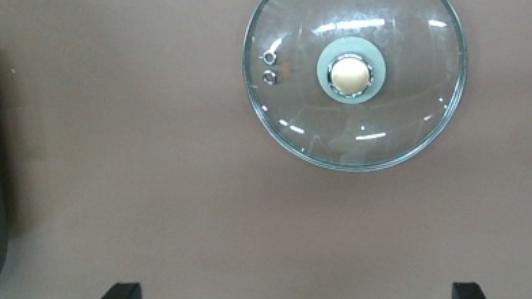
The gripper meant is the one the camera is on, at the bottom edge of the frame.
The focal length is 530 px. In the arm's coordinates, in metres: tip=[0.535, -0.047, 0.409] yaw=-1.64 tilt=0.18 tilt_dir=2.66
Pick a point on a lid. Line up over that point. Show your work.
Lid: pixel (356, 46)
Where the gripper would land: (348, 64)
Gap right in the picture: about 0.008 m
Gap up in the picture: about 0.015 m
Picture right, in the arm's axes = (cos(yaw), sin(yaw)) = (cos(-1.64), sin(-1.64)) = (-0.069, -0.998)
Picture up, in the arm's axes = (-sin(yaw), cos(yaw)) = (0.998, -0.069)
Move = gap right * picture right + gap up * picture up = 0.008 * (-0.069, -0.998) + 0.015 * (0.998, -0.069) = (0.014, -0.009) m
Target = tip + move = (0.535, -0.047) + (0.014, -0.009) = (0.549, -0.056) m
Length of the move = sqrt(0.014^2 + (-0.009)^2) = 0.017 m
Lined up before moving (within 0.02 m)? 0.017 < 0.02, so yes
